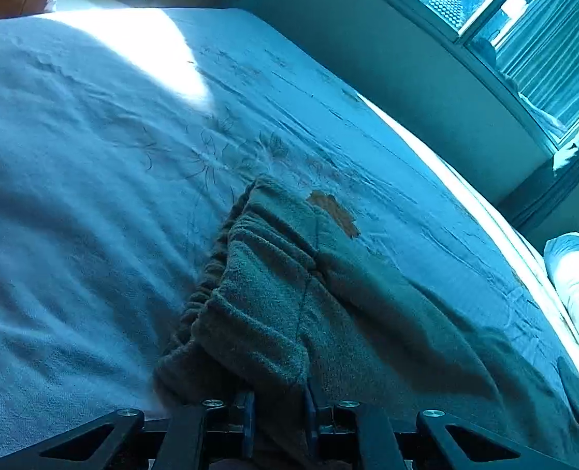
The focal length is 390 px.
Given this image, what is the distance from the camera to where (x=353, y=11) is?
140.1 cm

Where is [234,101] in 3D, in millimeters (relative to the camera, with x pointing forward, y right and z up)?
(411, -60, 150)

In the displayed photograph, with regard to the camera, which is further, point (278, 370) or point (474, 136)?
point (474, 136)

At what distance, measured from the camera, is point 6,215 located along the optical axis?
140mm

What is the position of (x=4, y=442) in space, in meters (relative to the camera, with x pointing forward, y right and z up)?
(0.080, -0.086, -0.059)

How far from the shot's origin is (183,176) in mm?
252

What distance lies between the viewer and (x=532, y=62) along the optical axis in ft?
7.316

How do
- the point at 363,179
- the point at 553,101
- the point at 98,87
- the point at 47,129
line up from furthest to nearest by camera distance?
the point at 553,101 > the point at 363,179 > the point at 98,87 > the point at 47,129

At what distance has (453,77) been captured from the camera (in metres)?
1.506

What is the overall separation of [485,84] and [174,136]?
1.687m

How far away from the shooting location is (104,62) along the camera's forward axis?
302mm

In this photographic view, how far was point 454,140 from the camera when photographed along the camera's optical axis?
1.635 metres

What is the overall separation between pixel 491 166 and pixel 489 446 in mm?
1909

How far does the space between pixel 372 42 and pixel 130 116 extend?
146.7 cm

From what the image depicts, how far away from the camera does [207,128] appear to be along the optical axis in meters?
0.329

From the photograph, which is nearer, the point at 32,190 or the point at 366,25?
the point at 32,190

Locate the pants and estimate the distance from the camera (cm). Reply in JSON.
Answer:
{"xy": [305, 299], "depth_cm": 16.6}

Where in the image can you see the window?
(538, 4)

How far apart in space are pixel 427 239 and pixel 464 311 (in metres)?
0.119
